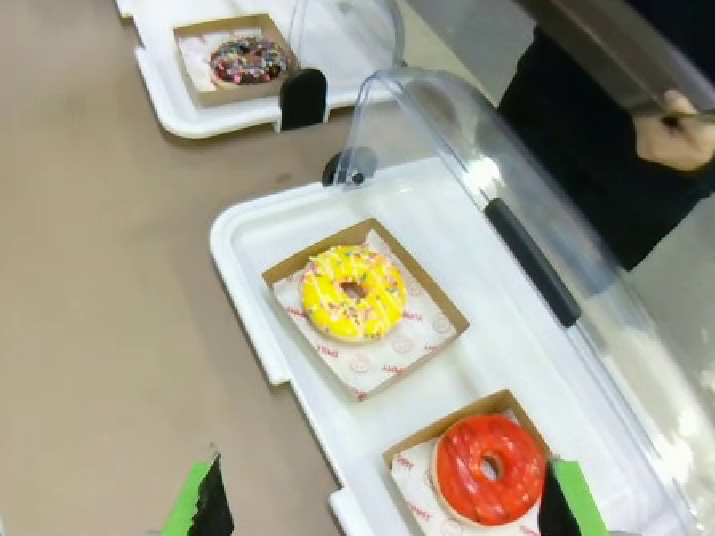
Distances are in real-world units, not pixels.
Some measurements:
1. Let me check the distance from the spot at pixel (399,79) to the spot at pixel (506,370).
275 millimetres
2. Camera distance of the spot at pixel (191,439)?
439 millimetres
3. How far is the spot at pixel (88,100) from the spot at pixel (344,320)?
424 millimetres
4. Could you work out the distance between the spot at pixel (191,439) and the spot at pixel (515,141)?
354 millimetres
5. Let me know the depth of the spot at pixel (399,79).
447 millimetres
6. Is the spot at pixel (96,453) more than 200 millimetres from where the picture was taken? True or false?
True
